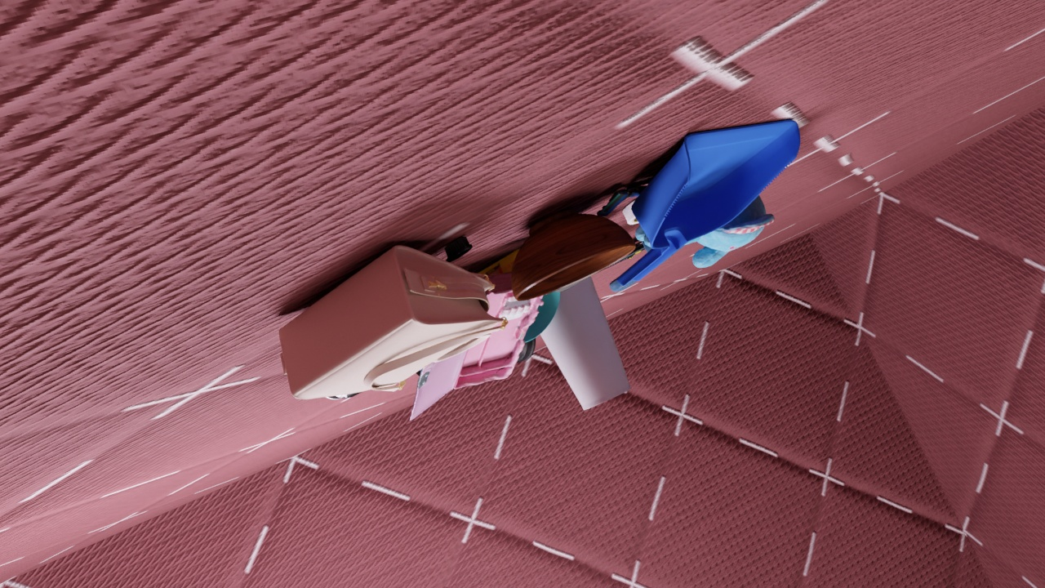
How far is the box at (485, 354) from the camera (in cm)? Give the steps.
Edges: (519, 300), (412, 419)
Real size across the view ≈ 20.7 cm
Apparent size = sqrt((519 - 412)^2 + (419 - 300)^2) = 160 px
Focal length ≈ 750 px
Distance from the camera = focal length * real size / apparent size = 750 * 20.7 / 160 = 97.0 cm
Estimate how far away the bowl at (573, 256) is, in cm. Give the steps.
Edges: (512, 291), (631, 237)
Real size across the view ≈ 14.8 cm
Apparent size = sqrt((631 - 512)^2 + (291 - 237)^2) = 131 px
Distance from the camera = focal length * real size / apparent size = 750 * 14.8 / 131 = 84.7 cm
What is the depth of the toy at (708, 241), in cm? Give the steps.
Edges: (627, 223), (773, 217)
Real size across the view ≈ 20.3 cm
Apparent size = sqrt((773 - 627)^2 + (223 - 217)^2) = 146 px
Distance from the camera = focal length * real size / apparent size = 750 * 20.3 / 146 = 104.3 cm
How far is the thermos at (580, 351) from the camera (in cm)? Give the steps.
Edges: (563, 290), (604, 403)
Real size across the view ≈ 18.7 cm
Apparent size = sqrt((604 - 563)^2 + (403 - 290)^2) = 120 px
Distance from the camera = focal length * real size / apparent size = 750 * 18.7 / 120 = 116.9 cm
